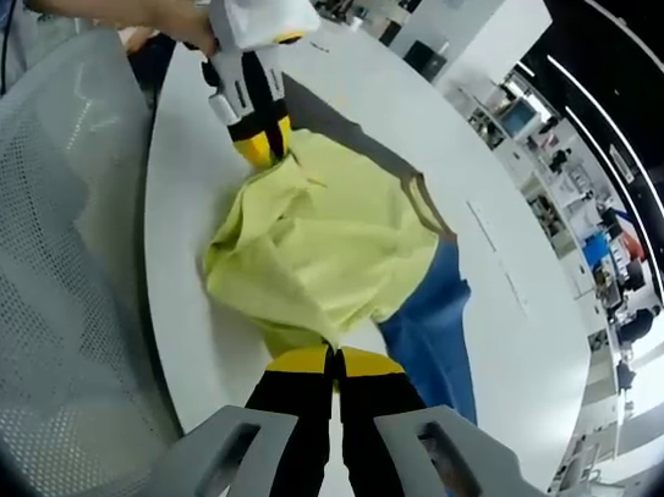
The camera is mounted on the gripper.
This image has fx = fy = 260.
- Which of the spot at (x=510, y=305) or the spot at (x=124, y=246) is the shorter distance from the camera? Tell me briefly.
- Going with the spot at (x=124, y=246).
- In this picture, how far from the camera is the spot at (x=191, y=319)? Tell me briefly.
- About 18.3 cm.
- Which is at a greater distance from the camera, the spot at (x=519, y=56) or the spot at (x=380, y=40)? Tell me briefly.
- the spot at (x=380, y=40)
